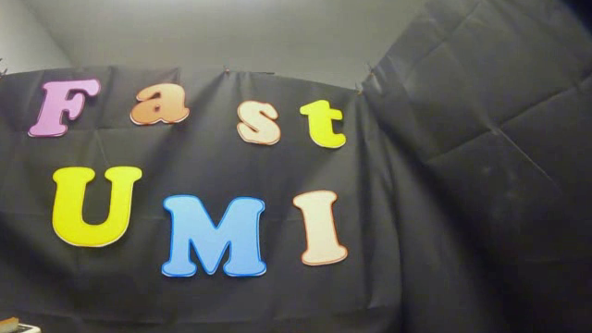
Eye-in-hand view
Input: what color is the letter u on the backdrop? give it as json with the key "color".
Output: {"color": "yellow"}
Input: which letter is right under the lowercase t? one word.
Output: i
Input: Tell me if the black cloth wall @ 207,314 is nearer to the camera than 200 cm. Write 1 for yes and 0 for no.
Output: 1
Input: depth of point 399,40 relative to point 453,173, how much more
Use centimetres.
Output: about 32.3 cm
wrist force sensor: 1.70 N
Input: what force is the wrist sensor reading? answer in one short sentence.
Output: the wrist force sensor reads 1.70 N.
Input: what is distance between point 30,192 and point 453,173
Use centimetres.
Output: about 138.2 cm
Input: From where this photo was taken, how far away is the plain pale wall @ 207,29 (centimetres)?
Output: about 198.8 cm
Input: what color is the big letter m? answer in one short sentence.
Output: the letter m is blue.
